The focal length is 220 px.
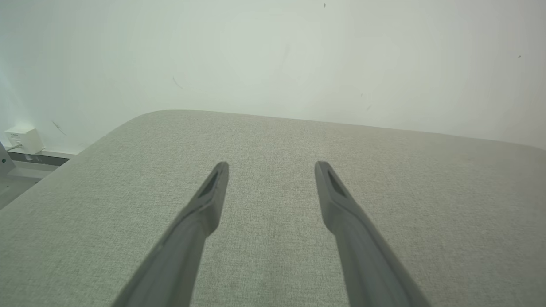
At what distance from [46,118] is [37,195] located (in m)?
0.714

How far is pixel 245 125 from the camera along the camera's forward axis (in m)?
0.430

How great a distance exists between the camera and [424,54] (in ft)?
1.903

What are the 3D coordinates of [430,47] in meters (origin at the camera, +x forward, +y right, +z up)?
(0.571, 0.423, 0.284)

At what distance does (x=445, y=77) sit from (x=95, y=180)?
83.7 cm

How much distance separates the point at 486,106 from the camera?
2.088ft

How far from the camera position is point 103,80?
642 mm

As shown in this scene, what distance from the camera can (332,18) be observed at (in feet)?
1.810

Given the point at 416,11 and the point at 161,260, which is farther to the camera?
the point at 416,11

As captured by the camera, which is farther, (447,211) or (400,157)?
(400,157)

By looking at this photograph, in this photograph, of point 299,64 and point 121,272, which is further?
point 299,64

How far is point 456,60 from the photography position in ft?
1.908

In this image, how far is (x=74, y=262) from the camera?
0.593 feet

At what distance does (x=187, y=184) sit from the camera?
26.8 cm

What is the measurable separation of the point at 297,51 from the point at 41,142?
99.5 centimetres

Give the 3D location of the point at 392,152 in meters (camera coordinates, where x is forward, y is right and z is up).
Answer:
(0.370, 0.207, 0.002)

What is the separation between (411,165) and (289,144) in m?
0.195
